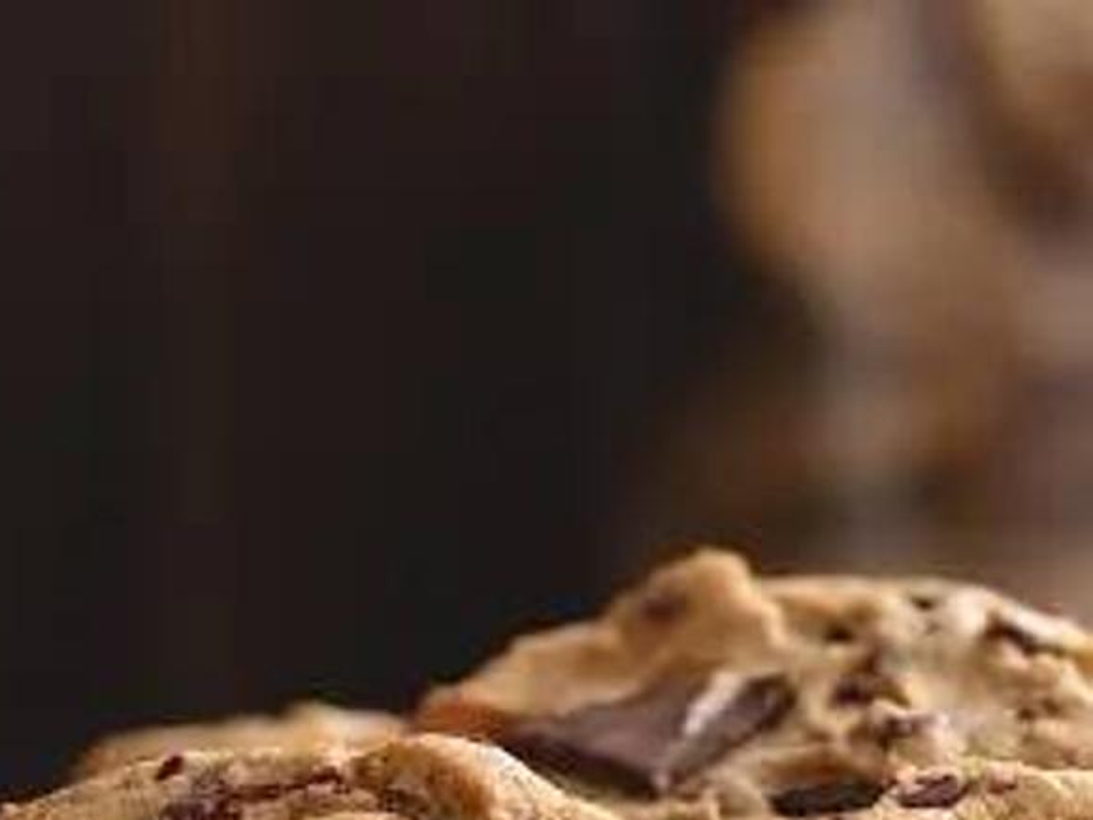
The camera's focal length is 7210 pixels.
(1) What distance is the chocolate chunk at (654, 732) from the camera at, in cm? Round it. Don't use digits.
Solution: Sixty centimetres
